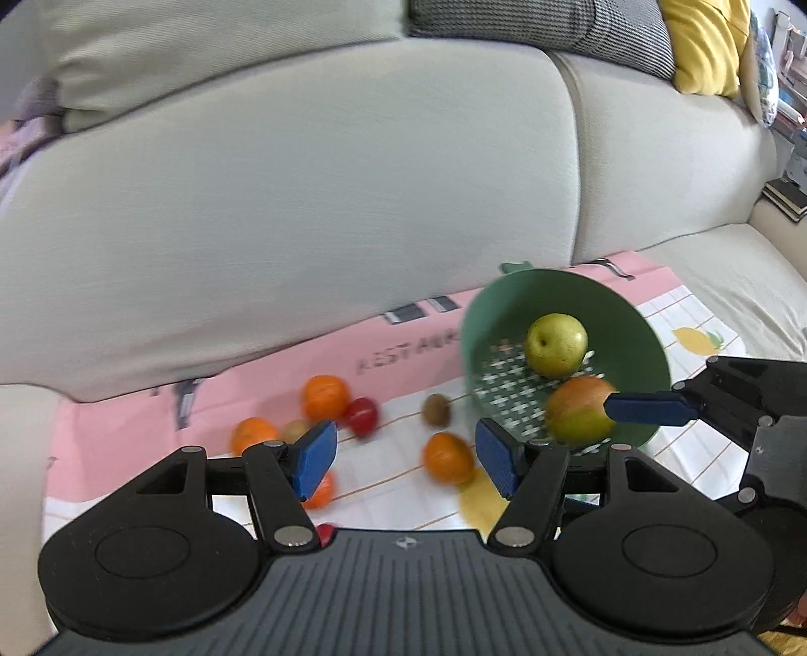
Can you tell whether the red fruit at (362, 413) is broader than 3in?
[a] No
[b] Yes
[a] No

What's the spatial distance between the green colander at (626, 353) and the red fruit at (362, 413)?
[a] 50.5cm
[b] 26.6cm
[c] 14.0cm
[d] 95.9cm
[b] 26.6cm

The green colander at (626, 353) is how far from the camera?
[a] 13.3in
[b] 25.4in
[a] 13.3in

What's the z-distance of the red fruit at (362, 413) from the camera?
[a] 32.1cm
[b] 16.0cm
[a] 32.1cm

